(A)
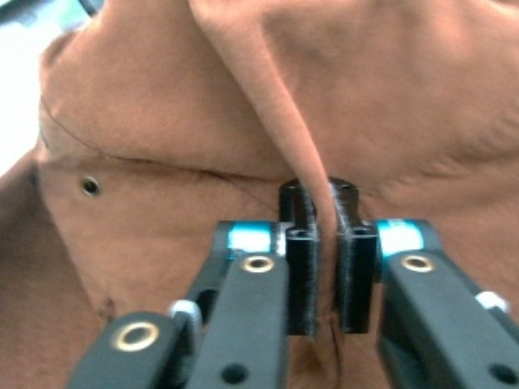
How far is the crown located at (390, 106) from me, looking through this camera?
about 11.4 centimetres
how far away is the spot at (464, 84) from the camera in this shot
about 11.9 centimetres
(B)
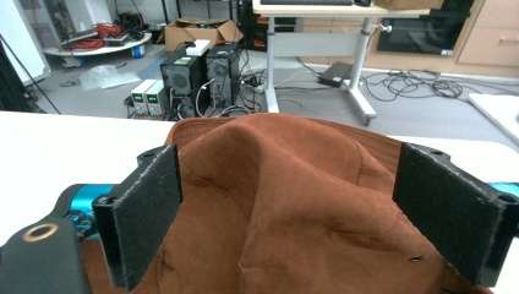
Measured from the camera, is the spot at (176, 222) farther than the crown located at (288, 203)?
yes
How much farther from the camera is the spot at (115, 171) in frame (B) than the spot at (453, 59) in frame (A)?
20.3 centimetres
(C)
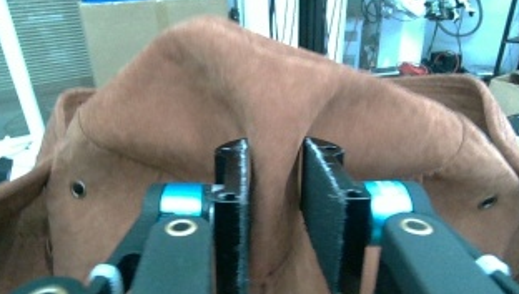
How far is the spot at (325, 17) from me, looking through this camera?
about 137.5 centimetres
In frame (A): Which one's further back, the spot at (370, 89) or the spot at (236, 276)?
the spot at (370, 89)
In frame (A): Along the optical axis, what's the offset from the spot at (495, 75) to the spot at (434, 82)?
about 2.1 centimetres
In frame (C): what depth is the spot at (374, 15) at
about 285.1 centimetres
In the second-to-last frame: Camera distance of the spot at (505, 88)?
about 207.4 centimetres
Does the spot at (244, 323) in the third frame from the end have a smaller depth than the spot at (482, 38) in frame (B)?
yes
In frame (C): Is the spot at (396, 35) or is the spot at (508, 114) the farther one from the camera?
the spot at (396, 35)
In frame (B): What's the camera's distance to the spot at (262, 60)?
about 252.2 centimetres
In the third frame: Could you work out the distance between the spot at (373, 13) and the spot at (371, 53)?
about 30.3 centimetres
